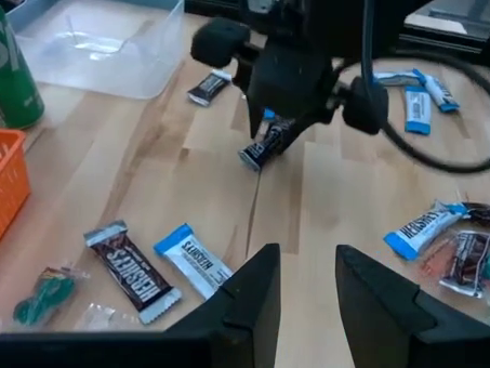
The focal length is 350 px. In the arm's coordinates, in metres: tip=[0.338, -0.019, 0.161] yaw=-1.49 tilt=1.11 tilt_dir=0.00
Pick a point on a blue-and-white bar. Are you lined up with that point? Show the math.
Blue-and-white bar: pixel (195, 258)
Spot straight below the gripper: below the image
Offset right in the image ≈ -0.054 m
Offset up in the image ≈ 0.095 m
Image right, in the arm's axes = (cos(yaw), sin(yaw)) = (cos(-1.49), sin(-1.49)) = (0.081, -0.997)
Image up, in the arm's axes = (-sin(yaw), cos(yaw)) = (0.997, 0.081)
Move = offset right × image right + offset up × image up = -0.054 × (0.081, -0.997) + 0.095 × (0.997, 0.081) = (0.090, 0.062) m
Target = tip + move = (0.338, -0.019) + (0.090, 0.062) = (0.428, 0.043) m
Distance to move = √(0.090² + 0.062²) = 0.109 m
Lined up (within 0.02 m)? 0.109 ≥ 0.02, so no
